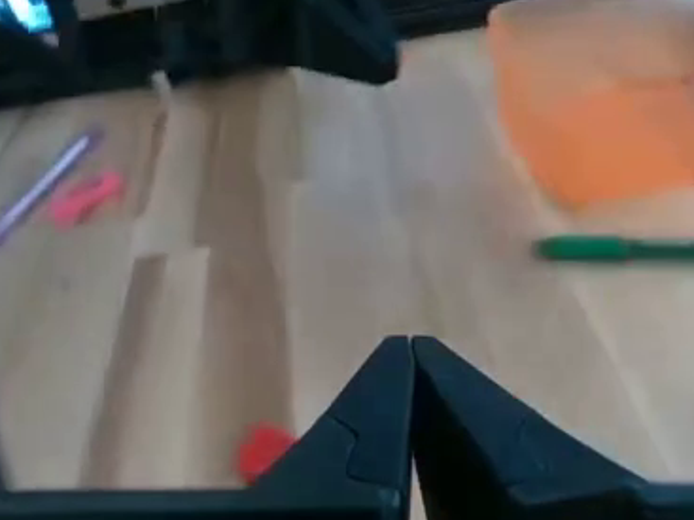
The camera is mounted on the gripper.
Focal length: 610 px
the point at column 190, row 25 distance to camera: 0.231 meters
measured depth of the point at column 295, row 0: 0.219 meters
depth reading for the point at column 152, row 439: 0.254 meters
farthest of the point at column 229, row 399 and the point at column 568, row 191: the point at column 568, row 191
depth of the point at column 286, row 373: 0.269 meters
